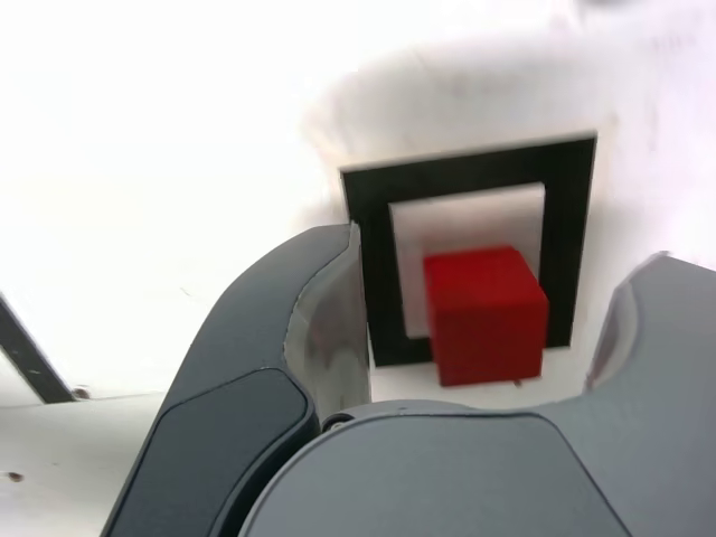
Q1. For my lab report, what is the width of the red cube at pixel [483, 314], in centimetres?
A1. 4.3 cm

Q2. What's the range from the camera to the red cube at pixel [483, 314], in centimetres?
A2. 15.8 cm

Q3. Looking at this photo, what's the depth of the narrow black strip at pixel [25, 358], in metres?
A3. 0.225 m

